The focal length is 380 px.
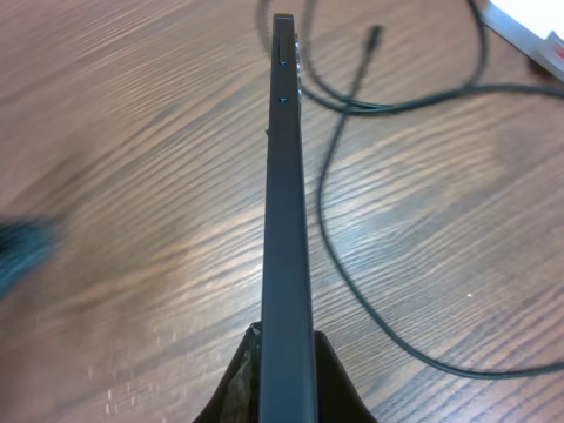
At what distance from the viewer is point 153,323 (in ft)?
1.008

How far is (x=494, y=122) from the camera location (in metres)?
0.312

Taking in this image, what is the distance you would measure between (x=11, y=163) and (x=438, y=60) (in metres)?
0.399

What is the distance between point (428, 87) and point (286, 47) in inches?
9.41

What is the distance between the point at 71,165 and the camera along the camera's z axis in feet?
1.149

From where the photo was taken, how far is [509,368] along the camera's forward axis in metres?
0.269

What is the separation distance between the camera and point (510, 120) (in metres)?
0.311

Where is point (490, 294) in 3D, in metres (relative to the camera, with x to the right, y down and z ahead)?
(0.159, 0.063, 0.282)

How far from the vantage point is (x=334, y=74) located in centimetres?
34.0

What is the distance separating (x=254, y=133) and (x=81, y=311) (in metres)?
0.206

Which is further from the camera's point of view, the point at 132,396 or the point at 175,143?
the point at 175,143

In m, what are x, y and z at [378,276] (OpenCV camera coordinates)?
(0.076, 0.051, 0.295)

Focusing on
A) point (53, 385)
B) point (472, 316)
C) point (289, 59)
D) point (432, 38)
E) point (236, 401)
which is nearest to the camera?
point (236, 401)

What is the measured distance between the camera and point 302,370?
61 mm

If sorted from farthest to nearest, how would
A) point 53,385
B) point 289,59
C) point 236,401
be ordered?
1. point 53,385
2. point 289,59
3. point 236,401

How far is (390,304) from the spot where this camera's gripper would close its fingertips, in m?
0.213

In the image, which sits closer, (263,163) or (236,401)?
(236,401)

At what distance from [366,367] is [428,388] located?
1.84 inches

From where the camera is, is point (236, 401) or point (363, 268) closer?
point (236, 401)

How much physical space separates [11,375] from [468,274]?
0.369 m

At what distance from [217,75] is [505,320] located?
31.6 centimetres

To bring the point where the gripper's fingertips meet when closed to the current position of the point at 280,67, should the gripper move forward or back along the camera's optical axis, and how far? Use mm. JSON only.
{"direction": "forward", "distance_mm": 28}

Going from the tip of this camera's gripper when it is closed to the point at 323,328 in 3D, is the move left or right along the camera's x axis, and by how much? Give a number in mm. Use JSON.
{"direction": "right", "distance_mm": 28}

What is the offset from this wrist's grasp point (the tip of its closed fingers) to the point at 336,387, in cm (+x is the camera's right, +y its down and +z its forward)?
(0.5, -0.4, -3.0)

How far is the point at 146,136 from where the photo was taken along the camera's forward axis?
0.348 m

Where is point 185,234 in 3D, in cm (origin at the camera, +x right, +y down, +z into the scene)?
(-8.0, 1.9, 32.1)

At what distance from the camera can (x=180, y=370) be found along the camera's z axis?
29.6cm
